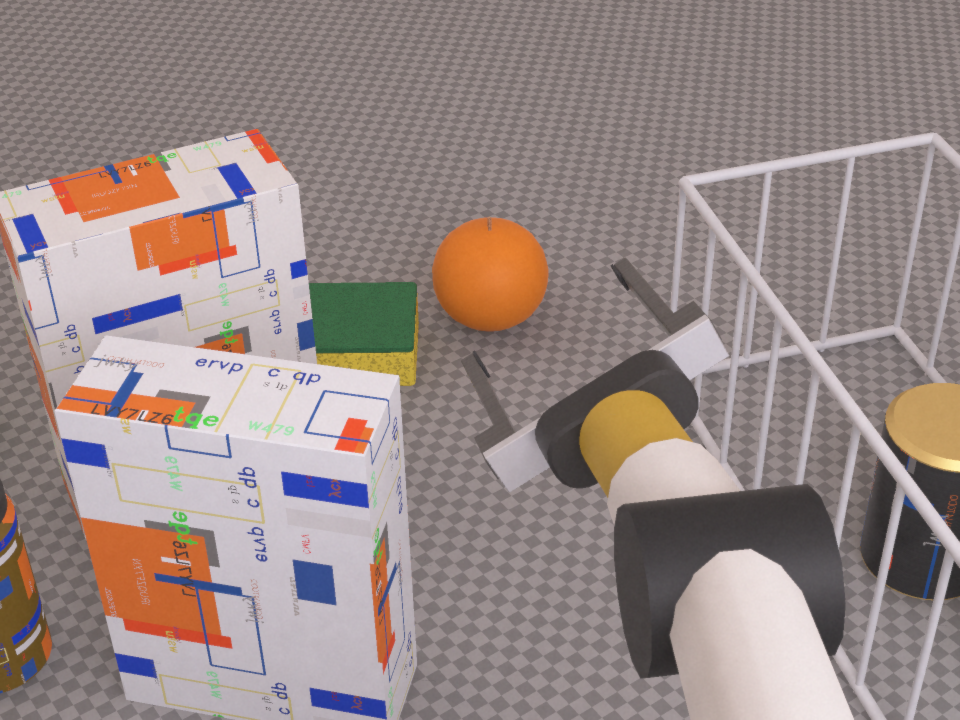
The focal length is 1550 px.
- depth of the box @ (246, 530): 29 inches.
- nearer to lens (the surface at (444, 262) / the surface at (185, 409)): The surface at (185, 409).
- depth at the surface at (35, 360): 36 inches.
- the surface at (919, 402) camera depth: 34 inches.
- camera range to the surface at (668, 457): 25 inches.
